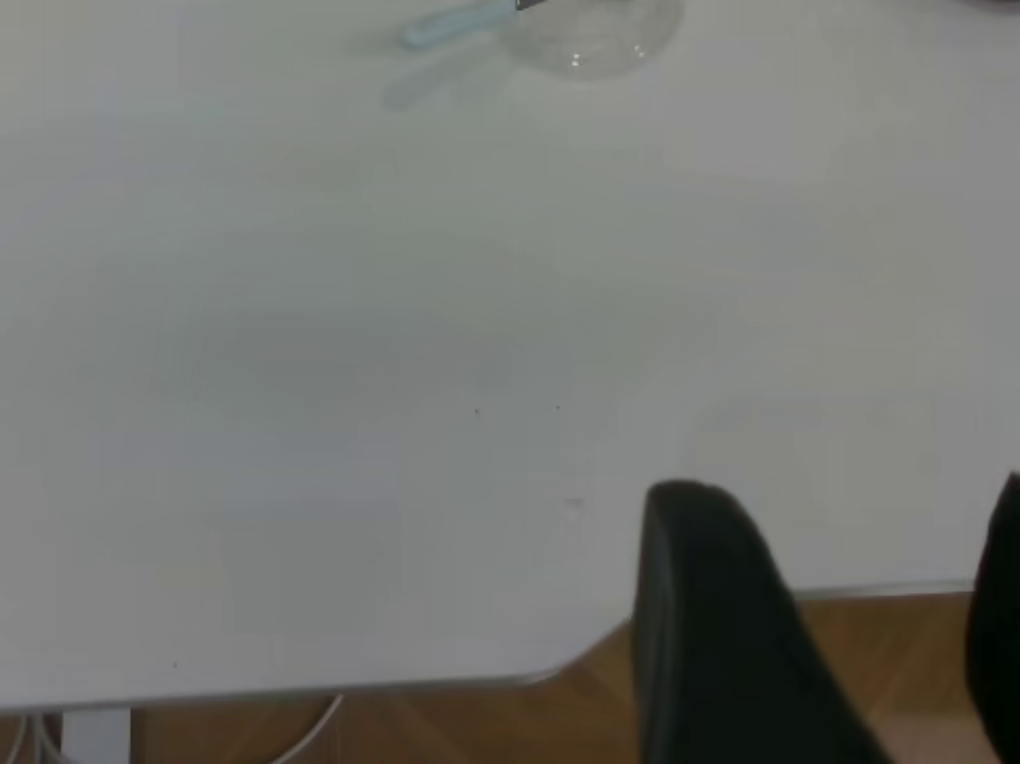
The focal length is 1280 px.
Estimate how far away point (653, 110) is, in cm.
53.8
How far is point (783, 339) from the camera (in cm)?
49.5
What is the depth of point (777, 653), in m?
0.09
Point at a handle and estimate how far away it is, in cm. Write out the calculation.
Location: (444, 26)
Opposite edges: (402, 40), (516, 2)
Apparent span = √((516 − 402)² + (40 − 2)²) = 120 px
Actual span ≈ 5.2 cm
Distance from the camera = focal length × actual span ÷ apparent span = 1280 × 5.2 ÷ 120 = 55.5 cm
